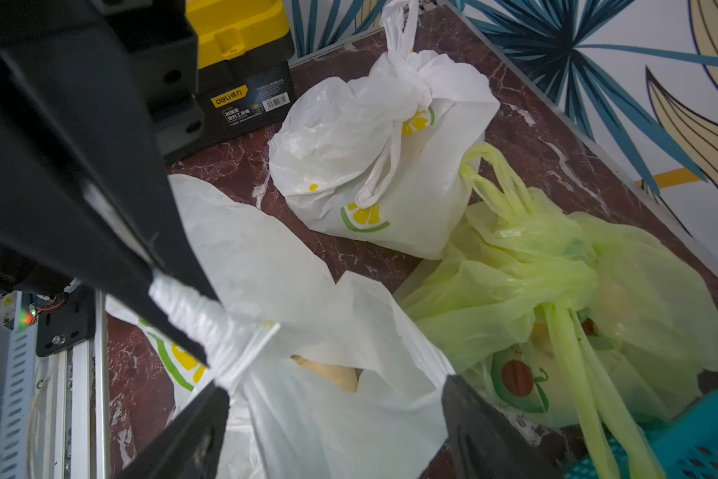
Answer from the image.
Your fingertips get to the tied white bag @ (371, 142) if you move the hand 2 in right, 2 in up and 10 in forward.
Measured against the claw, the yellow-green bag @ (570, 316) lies right.
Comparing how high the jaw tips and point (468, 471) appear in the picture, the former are higher.
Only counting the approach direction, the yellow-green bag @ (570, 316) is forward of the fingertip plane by 3 in.
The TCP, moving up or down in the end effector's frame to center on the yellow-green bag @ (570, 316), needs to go 2 in down.
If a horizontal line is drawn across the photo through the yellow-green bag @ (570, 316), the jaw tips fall below it.
